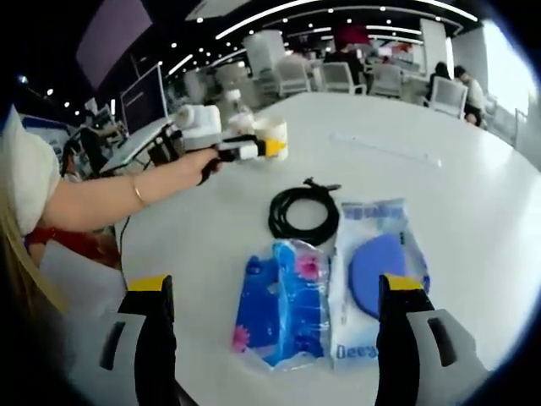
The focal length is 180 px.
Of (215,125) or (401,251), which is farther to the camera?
(215,125)

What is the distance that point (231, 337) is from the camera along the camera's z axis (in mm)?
156

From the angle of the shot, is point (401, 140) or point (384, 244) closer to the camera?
point (384, 244)

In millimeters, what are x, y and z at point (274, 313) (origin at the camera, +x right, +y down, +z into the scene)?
(0, 109, 147)

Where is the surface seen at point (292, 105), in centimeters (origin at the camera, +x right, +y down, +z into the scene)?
(8.6, -45.1, 77.2)

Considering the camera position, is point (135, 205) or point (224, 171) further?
point (224, 171)

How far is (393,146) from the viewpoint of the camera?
35.3cm

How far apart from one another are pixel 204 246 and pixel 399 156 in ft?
1.404

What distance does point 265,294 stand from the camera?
16.9 centimetres

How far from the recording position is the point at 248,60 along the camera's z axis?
13.090 feet

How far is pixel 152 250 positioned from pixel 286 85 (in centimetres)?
293.0

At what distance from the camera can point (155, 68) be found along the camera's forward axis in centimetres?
41.2

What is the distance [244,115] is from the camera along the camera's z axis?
36.2 centimetres

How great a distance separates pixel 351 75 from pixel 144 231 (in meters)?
2.461

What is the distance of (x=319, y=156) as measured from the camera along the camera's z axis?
38.0 cm

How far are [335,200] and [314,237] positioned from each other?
80 millimetres

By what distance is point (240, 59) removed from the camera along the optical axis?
413.9 centimetres

